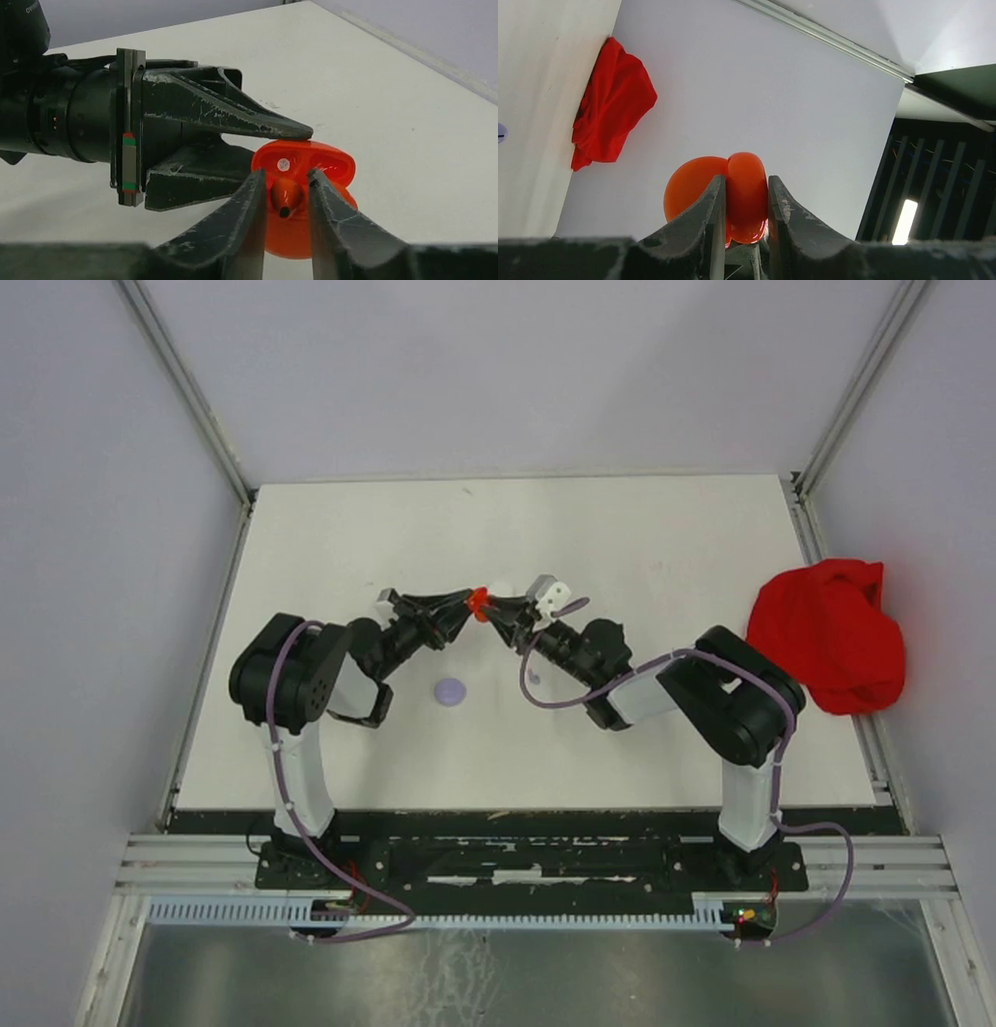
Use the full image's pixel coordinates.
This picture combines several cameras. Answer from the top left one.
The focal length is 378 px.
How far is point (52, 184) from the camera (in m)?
0.338
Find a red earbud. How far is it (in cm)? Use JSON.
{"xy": [286, 191], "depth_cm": 16.1}
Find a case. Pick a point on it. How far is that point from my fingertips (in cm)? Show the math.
Where the fingertips would meet: pixel (287, 176), depth: about 14.9 cm
Case: pixel (316, 159), depth: about 17.0 cm
Ahead = object depth - fingertip depth = 17.0 - 14.9 = 2.1 cm
Right of the fingertips: about 1.3 cm
Down from the fingertips: about -0.5 cm
Distance = sqrt(ahead^2 + right^2 + down^2) = sqrt(2.1^2 + 1.3^2 + (-0.5)^2) = 2.5 cm
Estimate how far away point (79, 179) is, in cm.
34.5
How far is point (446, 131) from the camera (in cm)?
45.0
